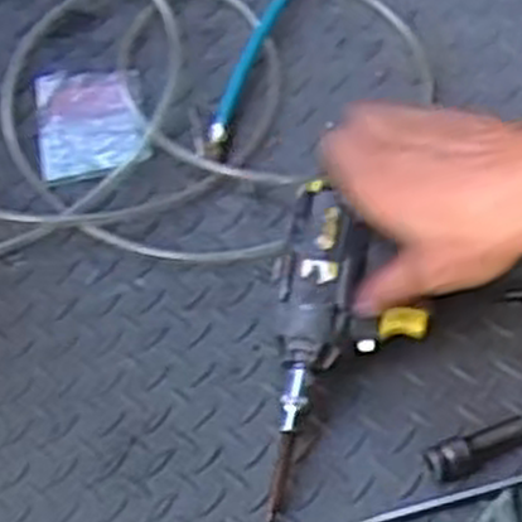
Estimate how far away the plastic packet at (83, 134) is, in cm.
77.5
